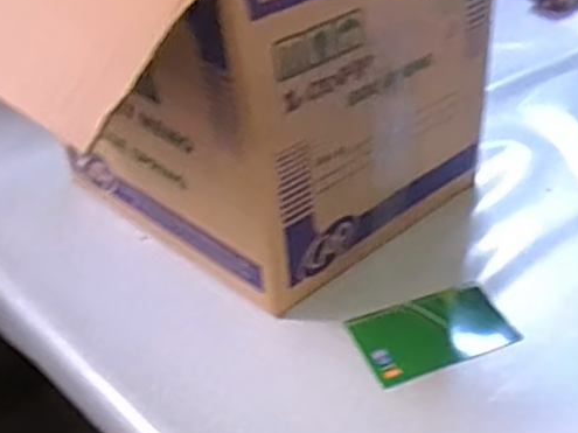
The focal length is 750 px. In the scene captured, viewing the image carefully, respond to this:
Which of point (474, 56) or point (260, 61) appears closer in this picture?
point (260, 61)

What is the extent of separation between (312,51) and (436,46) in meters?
0.136

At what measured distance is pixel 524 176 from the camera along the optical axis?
0.760m

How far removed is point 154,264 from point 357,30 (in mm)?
292

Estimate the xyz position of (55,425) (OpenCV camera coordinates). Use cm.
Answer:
(-39.9, 36.6, 135.4)

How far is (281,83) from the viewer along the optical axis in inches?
20.85

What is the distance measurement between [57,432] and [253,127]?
99.3cm

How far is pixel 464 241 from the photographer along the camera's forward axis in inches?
26.90

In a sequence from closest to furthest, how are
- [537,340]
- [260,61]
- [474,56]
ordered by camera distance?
[260,61] → [537,340] → [474,56]

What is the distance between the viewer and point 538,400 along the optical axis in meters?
0.527

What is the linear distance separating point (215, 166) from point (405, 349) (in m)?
0.204

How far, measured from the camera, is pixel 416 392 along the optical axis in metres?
0.555

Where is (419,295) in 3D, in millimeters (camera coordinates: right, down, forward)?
(113, 68, 640)

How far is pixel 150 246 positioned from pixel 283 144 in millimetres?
231

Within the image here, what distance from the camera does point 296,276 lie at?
62.3 cm

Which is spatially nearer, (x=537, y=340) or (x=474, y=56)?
(x=537, y=340)

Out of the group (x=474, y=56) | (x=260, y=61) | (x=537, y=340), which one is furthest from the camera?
(x=474, y=56)

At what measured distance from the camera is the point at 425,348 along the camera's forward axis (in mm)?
589

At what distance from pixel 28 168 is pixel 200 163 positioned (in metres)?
0.290

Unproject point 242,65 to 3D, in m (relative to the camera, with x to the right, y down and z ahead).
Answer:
(-0.027, -0.095, 0.515)

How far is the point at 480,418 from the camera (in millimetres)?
522

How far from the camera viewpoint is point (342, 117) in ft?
1.912
